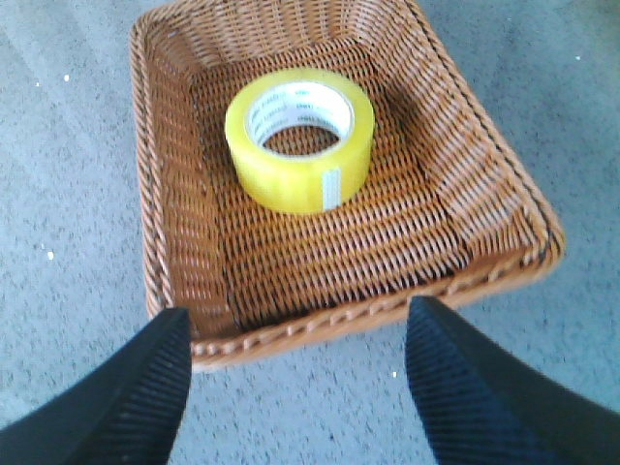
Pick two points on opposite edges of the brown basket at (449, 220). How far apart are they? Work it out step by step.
Real span: about 24.2 cm
Edge pixels: (141, 200), (484, 110)
Apparent span = sqrt((484 - 141)^2 + (200 - 110)^2) = 355 px
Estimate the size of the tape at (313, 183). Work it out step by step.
Real span: about 10.4 cm
Edge pixels: (227, 140), (371, 140)
Apparent span = 371 - 227 = 144 px
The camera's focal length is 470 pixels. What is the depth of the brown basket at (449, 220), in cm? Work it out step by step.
Distance = focal length * real span / apparent span = 470 * 24.2 / 355 = 32.0 cm
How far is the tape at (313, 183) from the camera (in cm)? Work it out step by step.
Distance = focal length * real span / apparent span = 470 * 10.4 / 144 = 33.9 cm
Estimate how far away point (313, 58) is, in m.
0.458
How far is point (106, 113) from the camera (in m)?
0.457
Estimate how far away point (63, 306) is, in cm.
34.9
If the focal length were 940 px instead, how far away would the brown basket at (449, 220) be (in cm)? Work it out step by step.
Distance = focal length * real span / apparent span = 940 * 24.2 / 355 = 64.1 cm
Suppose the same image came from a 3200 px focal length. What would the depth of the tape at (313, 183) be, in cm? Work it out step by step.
Distance = focal length * real span / apparent span = 3200 * 10.4 / 144 = 231.1 cm
